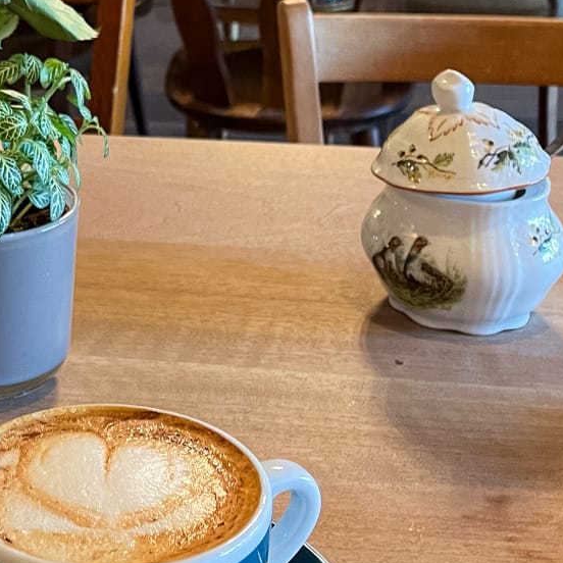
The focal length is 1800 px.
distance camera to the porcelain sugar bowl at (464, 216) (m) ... 0.760
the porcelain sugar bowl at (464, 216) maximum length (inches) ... 4.4
